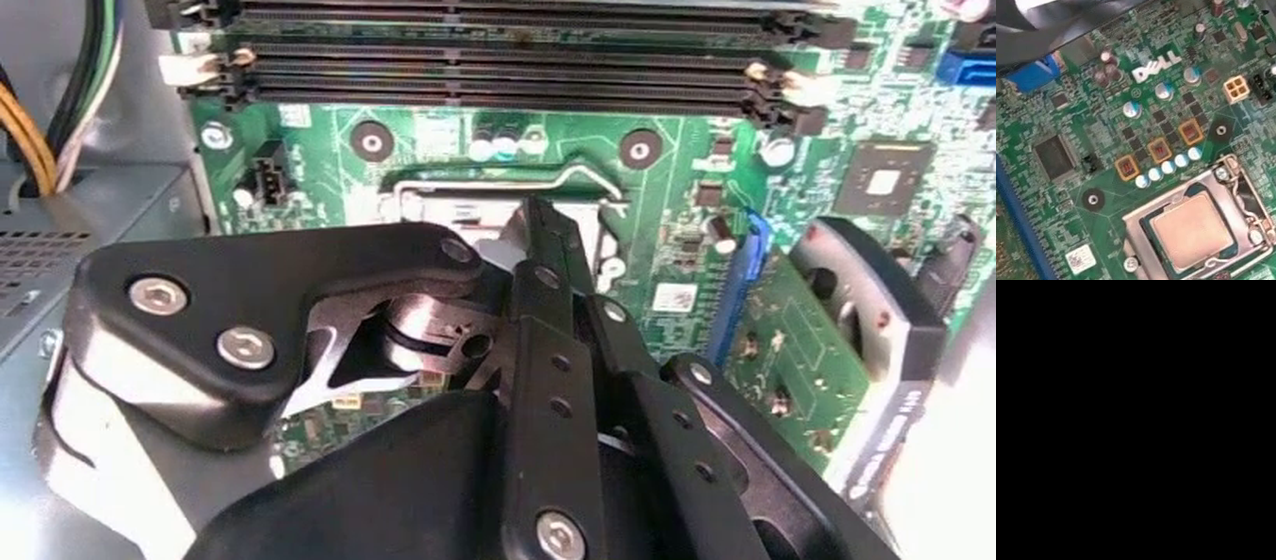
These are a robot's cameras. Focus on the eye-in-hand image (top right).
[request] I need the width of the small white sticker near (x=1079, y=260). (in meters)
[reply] It measures about 0.014 m.
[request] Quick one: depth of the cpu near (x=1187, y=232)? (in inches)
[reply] It's roughly 7.3 in from the lens.
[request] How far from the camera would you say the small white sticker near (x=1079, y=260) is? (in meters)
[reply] Somewhere near 0.191 m.
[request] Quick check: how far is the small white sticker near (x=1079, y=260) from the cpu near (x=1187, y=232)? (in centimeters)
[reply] Just about 5.8 cm.
